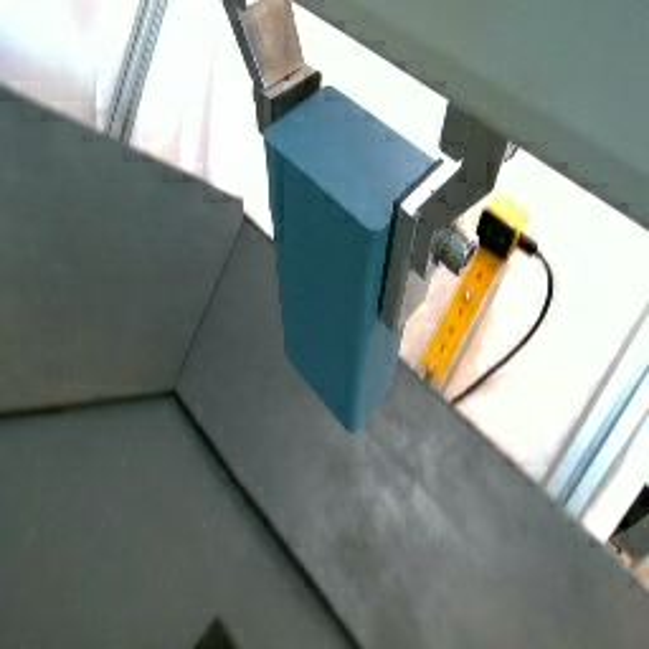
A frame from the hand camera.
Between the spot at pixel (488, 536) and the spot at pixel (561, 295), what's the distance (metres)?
I get 0.247 metres.
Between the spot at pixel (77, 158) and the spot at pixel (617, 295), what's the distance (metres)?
I get 0.587 metres.
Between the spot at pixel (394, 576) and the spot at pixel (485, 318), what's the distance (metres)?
I get 0.285 metres.
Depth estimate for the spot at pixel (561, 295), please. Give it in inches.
Depth: 18.7 inches.
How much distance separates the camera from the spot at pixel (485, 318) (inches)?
I'd estimate 20.4 inches.
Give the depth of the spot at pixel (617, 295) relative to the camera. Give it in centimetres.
Around 45.1 centimetres.
